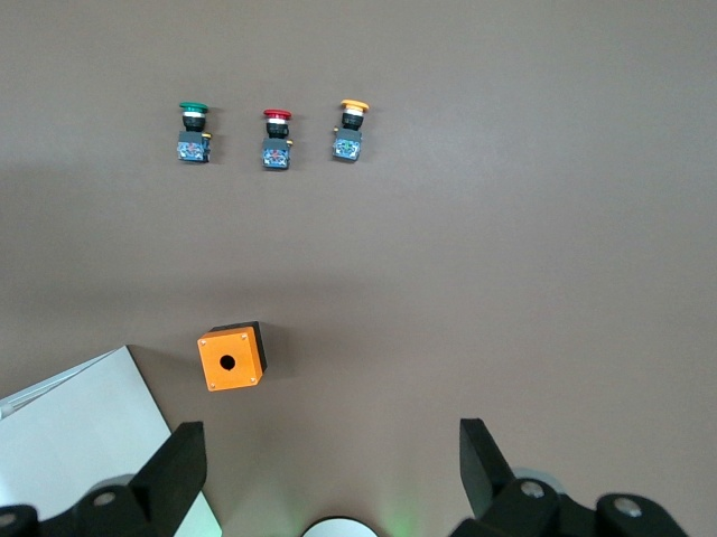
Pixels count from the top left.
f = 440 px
### Quick one: depth of pixel (105, 200)?
A. 64.1 centimeters
B. 90.3 centimeters
A. 64.1 centimeters

### Is the camera more than 43 centimeters away from pixel (324, 317)?
A. No
B. Yes
B. Yes

### Distance of pixel (72, 22) from the lens?
A. 33.6 centimeters
B. 194.7 centimeters
C. 108.4 centimeters
D. 60.4 centimeters
D. 60.4 centimeters

### Say the depth of pixel (335, 465).
A. 70.3 centimeters
B. 131.1 centimeters
C. 37.7 centimeters
D. 20.2 centimeters
A. 70.3 centimeters

### I want to know how far pixel (20, 79) is from the camera.
A. 20.1 centimeters
B. 107.7 centimeters
C. 35.2 centimeters
D. 61.6 centimeters
D. 61.6 centimeters

### Next, the distance between pixel (72, 22) and pixel (105, 200).
A. 54.0 centimeters
B. 24.8 centimeters
C. 11.4 centimeters
D. 117.3 centimeters
B. 24.8 centimeters

### Say whether pixel (241, 178) is located less than 40 centimeters from the camera that shot this.
A. Yes
B. No
B. No

